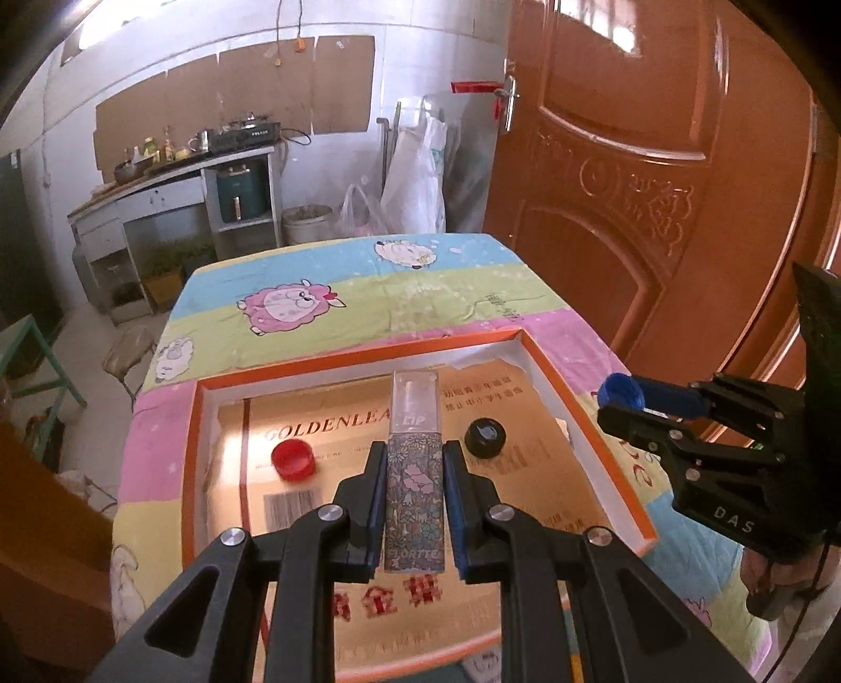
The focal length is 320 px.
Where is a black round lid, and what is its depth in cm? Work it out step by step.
Position in the image: (486, 435)
Edges: (476, 456), (494, 419)
Span in the image = √((494 − 476)² + (456 − 419)²) = 41 px
True span ≈ 3.0 cm
Depth = focal length × true span ÷ span in the image = 320 × 3.0 ÷ 41 = 23.4 cm
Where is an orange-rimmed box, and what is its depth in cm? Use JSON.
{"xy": [471, 627], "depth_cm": 14.5}
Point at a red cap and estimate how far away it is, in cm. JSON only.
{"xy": [293, 458], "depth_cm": 20.3}
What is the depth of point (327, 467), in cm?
21.4
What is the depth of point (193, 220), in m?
1.312
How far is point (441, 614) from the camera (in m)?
0.151
